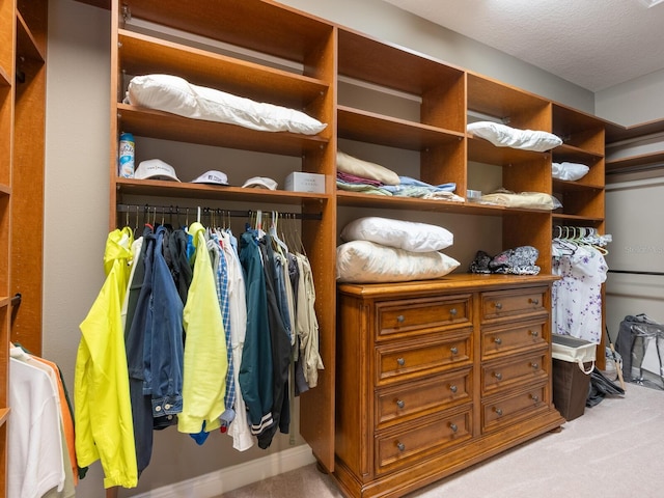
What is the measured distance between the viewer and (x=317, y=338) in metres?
1.59

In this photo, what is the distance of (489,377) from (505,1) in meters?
2.29

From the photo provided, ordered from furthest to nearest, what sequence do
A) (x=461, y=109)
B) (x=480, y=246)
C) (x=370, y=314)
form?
(x=480, y=246), (x=461, y=109), (x=370, y=314)

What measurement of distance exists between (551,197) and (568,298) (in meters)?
1.05

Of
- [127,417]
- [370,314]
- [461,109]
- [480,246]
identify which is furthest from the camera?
[480,246]

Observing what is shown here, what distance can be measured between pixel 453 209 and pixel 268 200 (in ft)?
3.95

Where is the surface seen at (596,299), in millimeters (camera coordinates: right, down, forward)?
(2157, 411, 2756)

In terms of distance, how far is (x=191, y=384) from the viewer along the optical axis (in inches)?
48.4

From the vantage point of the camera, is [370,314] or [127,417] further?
[370,314]

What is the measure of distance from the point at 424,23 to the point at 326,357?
7.43 ft

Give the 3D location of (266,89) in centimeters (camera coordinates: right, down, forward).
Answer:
(-32, -77, 163)

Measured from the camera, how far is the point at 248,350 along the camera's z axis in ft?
4.41

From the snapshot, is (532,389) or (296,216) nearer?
(296,216)

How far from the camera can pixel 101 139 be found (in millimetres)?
1467

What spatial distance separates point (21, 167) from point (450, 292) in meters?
1.95

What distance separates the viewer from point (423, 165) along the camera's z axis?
2.28 m

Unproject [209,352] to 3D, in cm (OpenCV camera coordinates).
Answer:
(-45, 38, 124)

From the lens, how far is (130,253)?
1.22 m

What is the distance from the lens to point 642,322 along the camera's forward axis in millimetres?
2936

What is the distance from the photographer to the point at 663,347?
2779 mm

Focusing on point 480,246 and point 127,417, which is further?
point 480,246

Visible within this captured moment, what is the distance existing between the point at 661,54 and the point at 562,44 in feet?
3.02

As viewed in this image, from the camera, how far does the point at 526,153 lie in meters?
2.29
